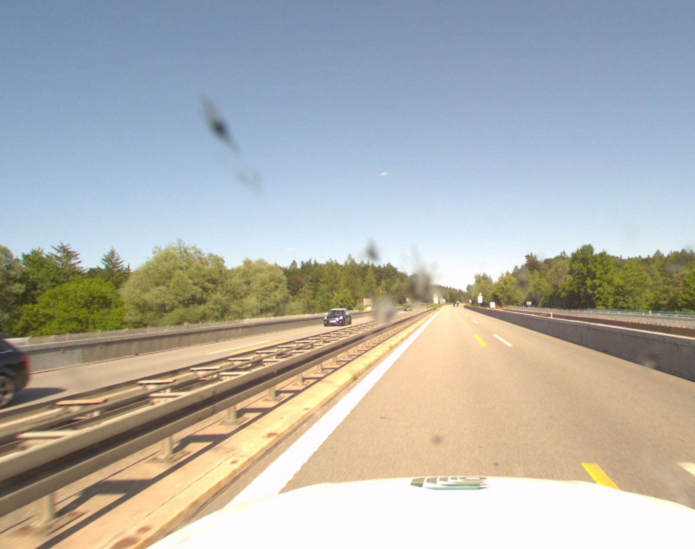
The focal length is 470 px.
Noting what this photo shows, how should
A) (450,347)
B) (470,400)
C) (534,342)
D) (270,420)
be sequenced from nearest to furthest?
(270,420) → (470,400) → (450,347) → (534,342)

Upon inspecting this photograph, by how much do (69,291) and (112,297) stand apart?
4.80 metres

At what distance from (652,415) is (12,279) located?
91.7 meters

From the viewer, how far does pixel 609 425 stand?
16.5ft

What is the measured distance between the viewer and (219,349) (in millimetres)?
20055

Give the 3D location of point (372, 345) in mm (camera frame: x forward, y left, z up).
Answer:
(15371, -911, -2314)

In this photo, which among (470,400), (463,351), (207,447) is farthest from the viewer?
(463,351)

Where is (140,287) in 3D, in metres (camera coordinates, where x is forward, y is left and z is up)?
(65.43, 25.03, -1.71)

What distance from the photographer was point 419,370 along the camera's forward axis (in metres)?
9.99

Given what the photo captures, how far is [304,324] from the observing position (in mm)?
37959

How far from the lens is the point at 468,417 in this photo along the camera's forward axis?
5.78 m

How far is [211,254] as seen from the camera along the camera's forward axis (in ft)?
236

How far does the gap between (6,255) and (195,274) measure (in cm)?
3175

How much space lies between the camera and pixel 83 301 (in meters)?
68.7

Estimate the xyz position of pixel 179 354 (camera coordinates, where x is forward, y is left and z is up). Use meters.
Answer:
(18.45, 5.84, -2.90)

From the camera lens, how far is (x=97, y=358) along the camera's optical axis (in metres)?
11.8

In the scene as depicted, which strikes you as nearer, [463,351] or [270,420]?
[270,420]

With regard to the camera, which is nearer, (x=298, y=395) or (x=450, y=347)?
(x=298, y=395)

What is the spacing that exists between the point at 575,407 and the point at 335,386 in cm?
387

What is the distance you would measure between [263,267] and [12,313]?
38.3 meters

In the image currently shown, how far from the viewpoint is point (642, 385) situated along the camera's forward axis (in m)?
7.22

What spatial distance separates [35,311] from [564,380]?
74.3m

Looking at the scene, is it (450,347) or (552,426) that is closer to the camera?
(552,426)
